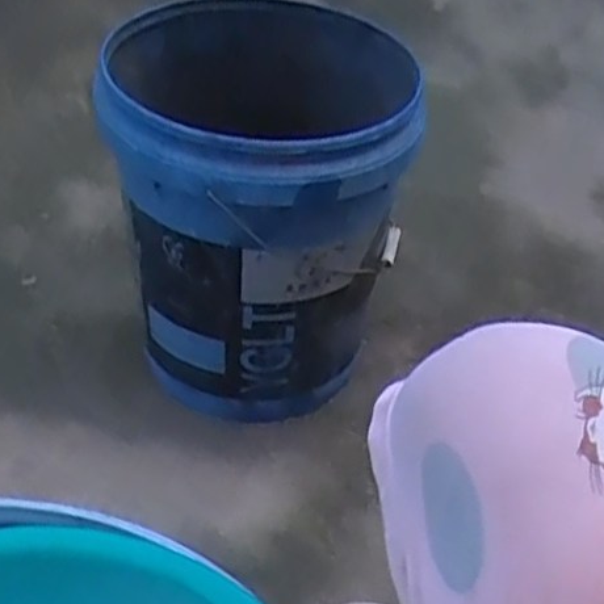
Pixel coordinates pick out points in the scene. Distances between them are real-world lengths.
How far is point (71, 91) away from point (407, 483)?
112.5 centimetres

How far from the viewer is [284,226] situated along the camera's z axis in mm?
756

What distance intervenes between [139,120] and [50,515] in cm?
32.9

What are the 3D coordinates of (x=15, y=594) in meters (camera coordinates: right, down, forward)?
(-0.159, 0.162, 0.470)

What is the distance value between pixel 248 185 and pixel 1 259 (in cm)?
59.9

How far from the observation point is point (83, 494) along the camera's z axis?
0.872 m

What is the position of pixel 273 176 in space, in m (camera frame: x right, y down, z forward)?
(-0.023, -0.105, 0.716)

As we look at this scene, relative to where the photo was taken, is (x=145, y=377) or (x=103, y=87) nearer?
(x=103, y=87)

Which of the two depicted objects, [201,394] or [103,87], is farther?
[201,394]

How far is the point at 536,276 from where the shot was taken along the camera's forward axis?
4.041ft

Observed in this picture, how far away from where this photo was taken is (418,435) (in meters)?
0.380

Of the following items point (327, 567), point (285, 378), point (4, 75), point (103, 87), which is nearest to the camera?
point (103, 87)

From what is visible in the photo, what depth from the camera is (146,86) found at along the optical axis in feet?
2.850

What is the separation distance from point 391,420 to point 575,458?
0.332ft

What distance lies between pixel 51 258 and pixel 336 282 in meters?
0.488

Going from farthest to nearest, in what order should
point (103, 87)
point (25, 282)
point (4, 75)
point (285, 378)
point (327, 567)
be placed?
1. point (4, 75)
2. point (25, 282)
3. point (285, 378)
4. point (327, 567)
5. point (103, 87)

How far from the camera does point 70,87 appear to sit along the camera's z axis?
1360mm

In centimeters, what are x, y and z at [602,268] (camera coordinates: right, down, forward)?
(43.8, -4.9, 121.9)

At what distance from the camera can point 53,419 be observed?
0.956m

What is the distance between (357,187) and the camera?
74.1 cm

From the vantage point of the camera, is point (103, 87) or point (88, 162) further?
point (88, 162)

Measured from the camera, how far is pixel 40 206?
1.230 meters

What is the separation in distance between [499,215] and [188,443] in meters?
0.558
